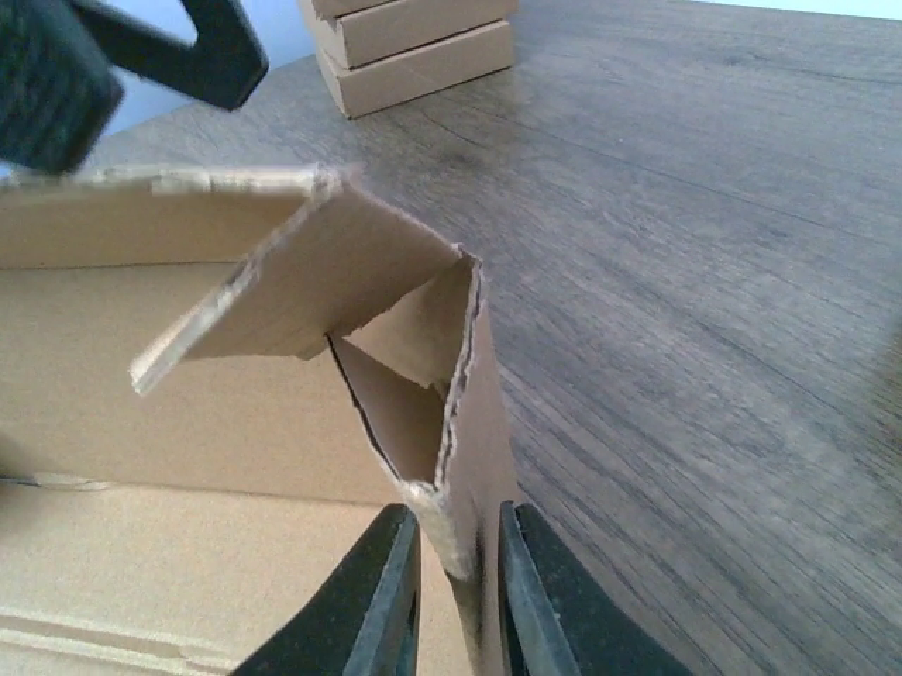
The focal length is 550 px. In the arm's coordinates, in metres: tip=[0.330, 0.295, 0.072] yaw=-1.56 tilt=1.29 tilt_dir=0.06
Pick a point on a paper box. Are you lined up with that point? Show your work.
Paper box: at (374, 34)
Where the gripper would land if it went straight down: (499, 654)
Error right in the picture ≈ -0.056 m
Error up in the picture ≈ 0.371 m
Picture right, in the arm's axes = (cos(yaw), sin(yaw)) = (cos(-1.56), sin(-1.56)) = (0.011, -1.000)
Picture up, in the arm's axes = (-sin(yaw), cos(yaw)) = (1.000, 0.011)
Move = error right · picture right + error up · picture up = -0.056 · (0.011, -1.000) + 0.371 · (1.000, 0.011) = (0.370, 0.060) m
New position = tip + move = (0.330, 0.295) + (0.370, 0.060) = (0.700, 0.355) m
Distance to move = √(0.370² + 0.060²) = 0.375 m
Lined up (within 0.02 m)? 0.375 ≥ 0.02, so no
